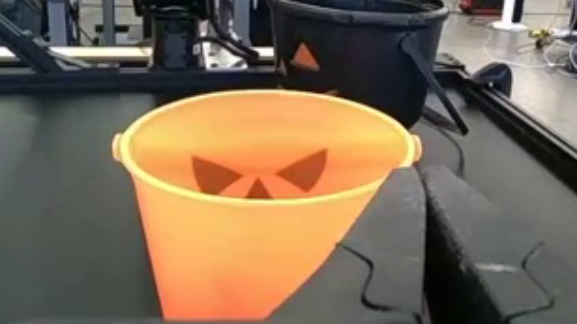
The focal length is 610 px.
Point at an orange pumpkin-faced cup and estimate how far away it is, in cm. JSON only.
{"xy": [261, 167], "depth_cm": 38.0}
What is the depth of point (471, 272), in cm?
7.3
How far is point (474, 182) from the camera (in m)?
0.534
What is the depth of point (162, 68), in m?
0.725
